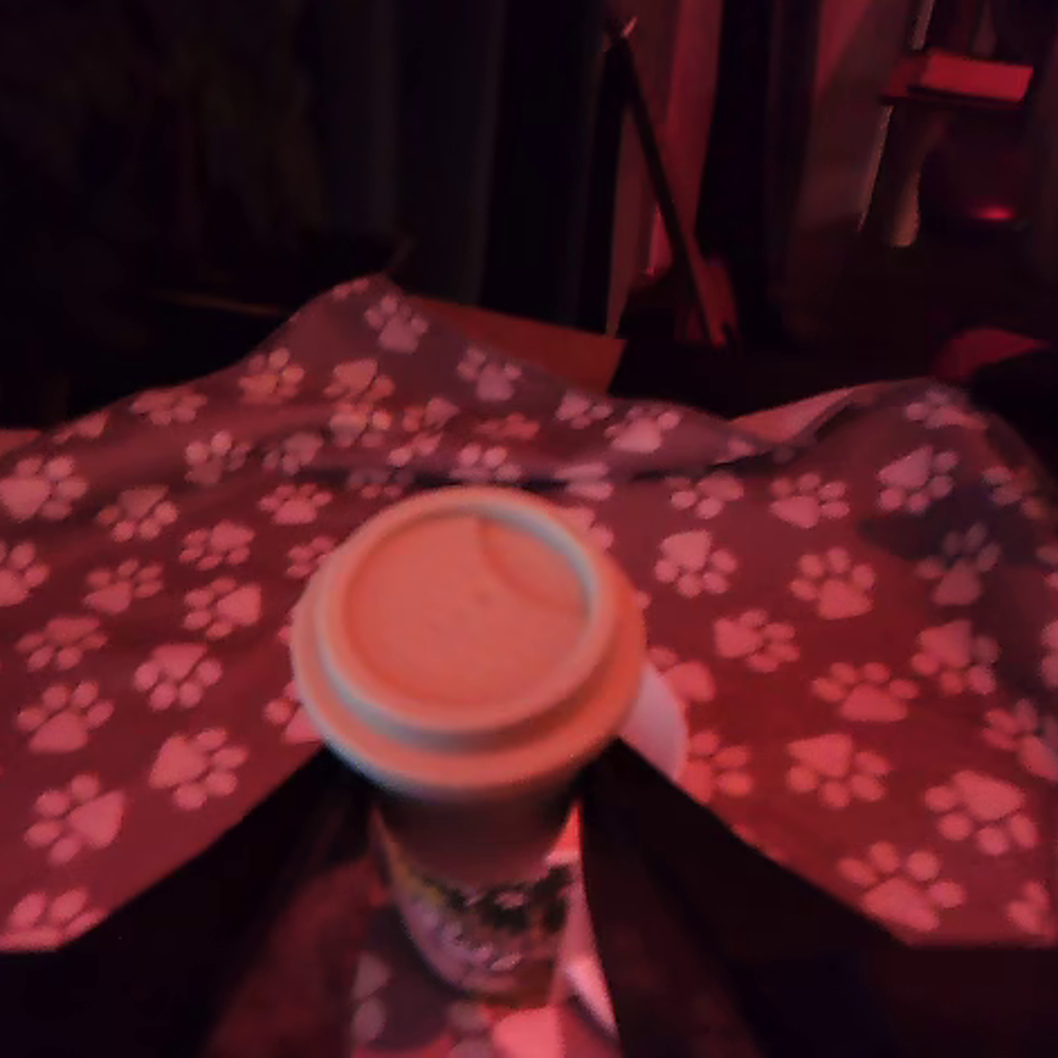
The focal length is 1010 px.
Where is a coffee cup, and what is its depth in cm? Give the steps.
Location: (468, 632)
Opposite edges: (297, 679), (580, 768)
Apparent size = √((580 − 297)² + (768 − 679)²) = 297 px
Physical size ≈ 2.8 cm
Depth = focal length × physical size ÷ apparent size = 1010 × 2.8 ÷ 297 = 9.5 cm
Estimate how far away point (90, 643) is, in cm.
39.8
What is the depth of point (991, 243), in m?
0.86
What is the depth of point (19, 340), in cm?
55.0
